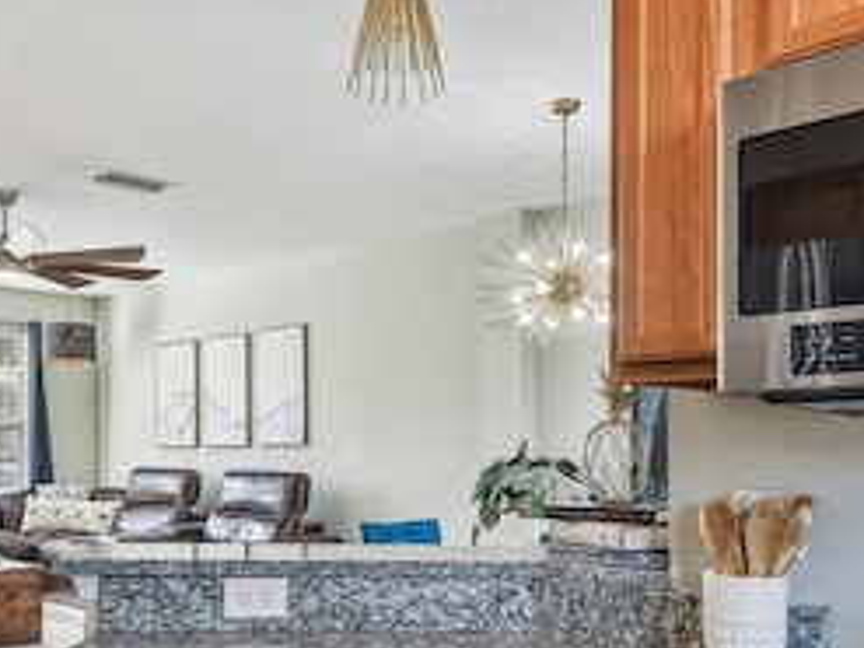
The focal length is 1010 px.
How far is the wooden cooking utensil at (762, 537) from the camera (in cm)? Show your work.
Endpoints: (769, 498), (754, 577)
Actual size ≈ 12.5 cm
Size in pixels = √((769 − 754)² + (577 − 498)²) = 80 px
Depth = focal length × actual size ÷ size in pixels = 1010 × 12.5 ÷ 80 = 157.8 cm
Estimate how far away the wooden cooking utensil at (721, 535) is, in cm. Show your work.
Endpoints: (718, 496), (724, 574)
Actual size ≈ 12.5 cm
Size in pixels = √((724 − 718)² + (574 − 496)²) = 78 px
Depth = focal length × actual size ÷ size in pixels = 1010 × 12.5 ÷ 78 = 161.9 cm
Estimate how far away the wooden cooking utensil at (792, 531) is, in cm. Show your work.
Endpoints: (802, 494), (783, 577)
Actual size ≈ 12.9 cm
Size in pixels = √((802 − 783)² + (577 − 494)²) = 85 px
Depth = focal length × actual size ÷ size in pixels = 1010 × 12.9 ÷ 85 = 153.3 cm
